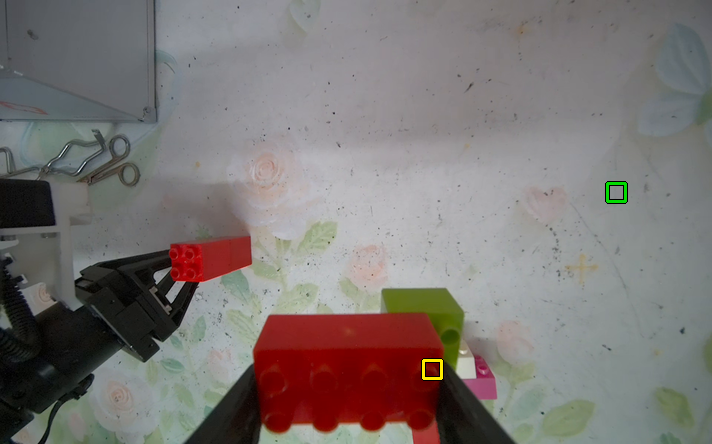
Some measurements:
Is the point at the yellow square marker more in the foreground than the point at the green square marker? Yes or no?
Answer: yes
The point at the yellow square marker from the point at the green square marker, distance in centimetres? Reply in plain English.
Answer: It comes to 26.3 cm.
